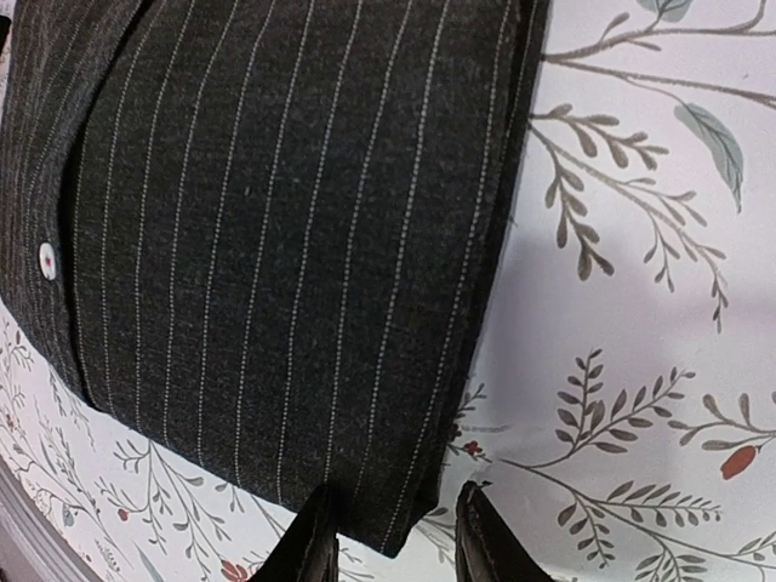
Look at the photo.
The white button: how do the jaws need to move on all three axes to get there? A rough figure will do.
4 inches left; 2 inches up; 1 inch forward

